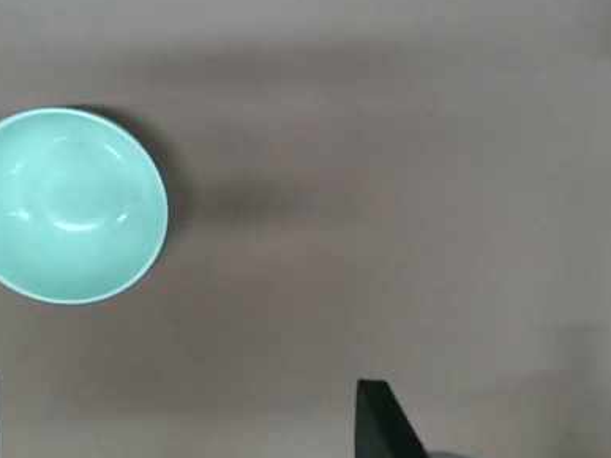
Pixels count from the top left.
Q1. Which direction, left or right, would you tug the green bowl seen at 62,206 to get it nearer the middle of the image?
A1. right

Q2. Is the green bowl seen at 62,206 neither right of the centre nor in the exact middle of the photo?
A2. yes

